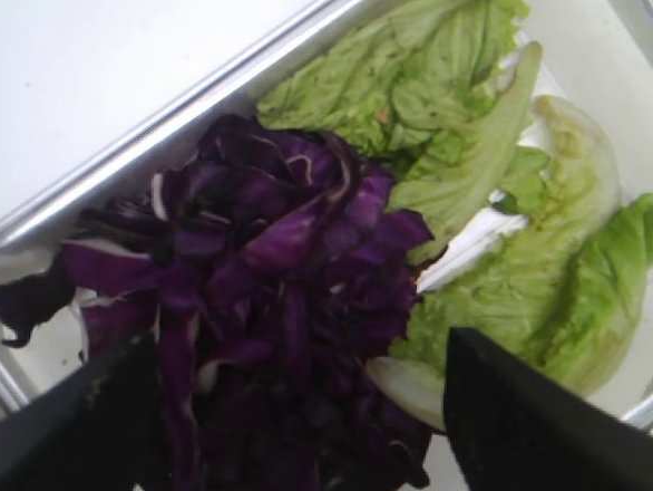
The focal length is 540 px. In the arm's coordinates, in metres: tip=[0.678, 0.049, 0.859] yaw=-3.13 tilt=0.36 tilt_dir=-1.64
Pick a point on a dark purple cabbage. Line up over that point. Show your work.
Dark purple cabbage: at (285, 335)
Going straight down, the gripper lands at: (295, 333)
Gap right in the picture ≈ -0.003 m
Gap up in the picture ≈ 0.000 m
Picture right, in the arm's axes = (cos(yaw), sin(yaw)) = (cos(-3.13), sin(-3.13)) = (-1.000, -0.012)
Picture up, in the arm's axes = (-sin(yaw), cos(yaw)) = (0.012, -1.000)
Move = gap right * picture right + gap up * picture up = -0.003 * (-1.000, -0.012) + 0.000 * (0.012, -1.000) = (0.003, 0.000) m
New position = tip + move = (0.678, 0.049) + (0.003, 0.000) = (0.681, 0.049) m
Length of the move = sqrt(0.003^2 + 0.000^2) = 0.003 m
Lined up before the move (within 0.02 m)? 0.003 < 0.02, so yes
